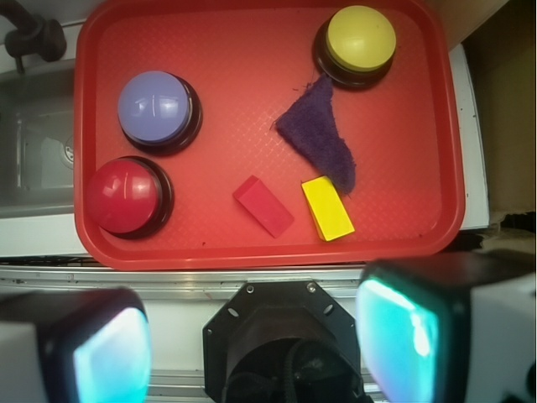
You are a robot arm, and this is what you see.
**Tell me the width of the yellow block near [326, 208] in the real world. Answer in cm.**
about 3.2 centimeters

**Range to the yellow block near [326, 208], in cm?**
about 28.0 centimeters

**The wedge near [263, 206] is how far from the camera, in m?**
about 0.278 meters

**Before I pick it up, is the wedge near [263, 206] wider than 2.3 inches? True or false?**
false

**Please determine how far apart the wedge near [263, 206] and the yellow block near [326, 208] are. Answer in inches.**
about 2.5 inches

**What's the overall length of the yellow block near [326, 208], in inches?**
about 2.5 inches

